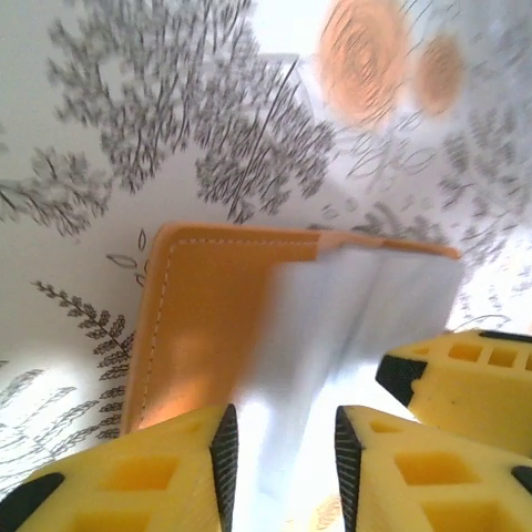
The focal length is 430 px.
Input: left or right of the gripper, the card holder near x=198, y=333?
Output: Horizontally, the card holder near x=198, y=333 is offset from the gripper to the left.
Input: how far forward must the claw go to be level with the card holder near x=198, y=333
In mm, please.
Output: Only counting the approach direction, the card holder near x=198, y=333 is forward of the fingertip plane by 34mm.
